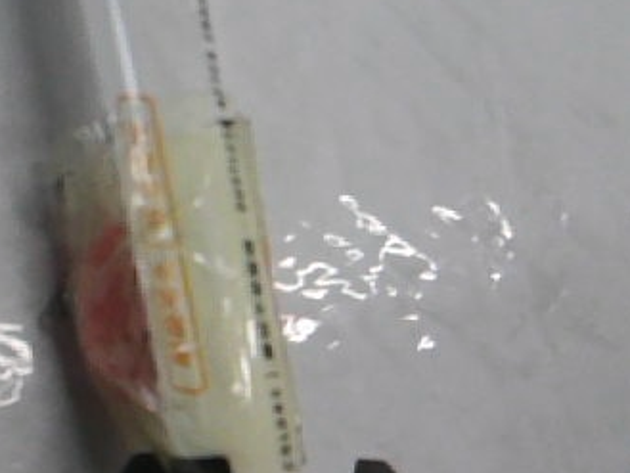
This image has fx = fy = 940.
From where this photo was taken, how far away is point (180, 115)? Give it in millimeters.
Around 105 millimeters.
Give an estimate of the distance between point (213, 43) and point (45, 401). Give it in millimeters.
Around 56 millimeters.
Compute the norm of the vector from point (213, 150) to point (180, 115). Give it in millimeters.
Around 5 millimeters.
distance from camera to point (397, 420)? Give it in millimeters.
Around 156 millimeters.
